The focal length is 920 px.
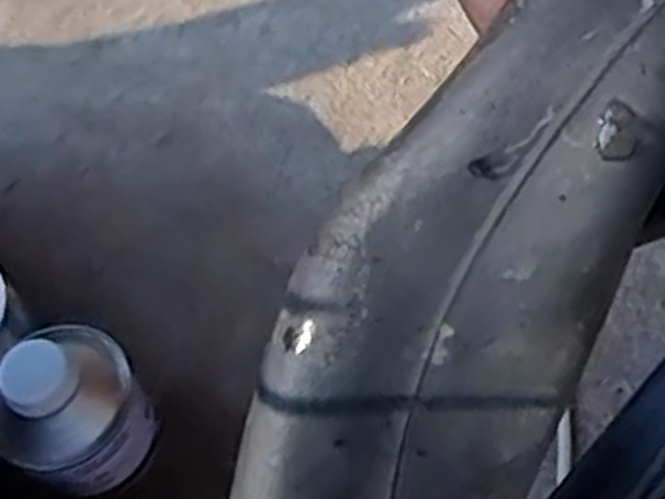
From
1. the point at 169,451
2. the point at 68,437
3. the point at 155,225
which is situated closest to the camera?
the point at 68,437

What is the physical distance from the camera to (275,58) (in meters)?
0.60

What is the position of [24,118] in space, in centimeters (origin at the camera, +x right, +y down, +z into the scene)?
(-19.4, -8.3, 58.9)

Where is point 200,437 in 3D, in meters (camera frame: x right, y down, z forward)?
(-0.068, 0.097, 0.499)

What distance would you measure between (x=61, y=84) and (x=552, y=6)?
515mm

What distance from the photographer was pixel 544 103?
5.12 inches

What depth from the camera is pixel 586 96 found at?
5.03 inches

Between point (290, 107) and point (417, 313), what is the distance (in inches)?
17.76

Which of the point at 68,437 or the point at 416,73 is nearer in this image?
the point at 68,437

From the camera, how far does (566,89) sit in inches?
5.06

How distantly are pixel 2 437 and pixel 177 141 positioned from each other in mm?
212

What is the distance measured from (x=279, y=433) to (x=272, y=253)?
39.1 cm

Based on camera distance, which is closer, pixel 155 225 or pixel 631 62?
pixel 631 62

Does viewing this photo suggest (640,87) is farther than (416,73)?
No

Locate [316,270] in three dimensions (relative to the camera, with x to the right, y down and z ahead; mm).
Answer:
(-2, 3, 150)

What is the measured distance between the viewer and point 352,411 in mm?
152

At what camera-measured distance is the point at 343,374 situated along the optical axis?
15.1cm

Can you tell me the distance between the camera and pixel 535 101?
131mm

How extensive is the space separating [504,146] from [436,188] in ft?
0.04

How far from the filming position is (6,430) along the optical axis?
17.30 inches

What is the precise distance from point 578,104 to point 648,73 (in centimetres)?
1.1

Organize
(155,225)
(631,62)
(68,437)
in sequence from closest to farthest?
(631,62) < (68,437) < (155,225)

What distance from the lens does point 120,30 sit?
2.018 ft
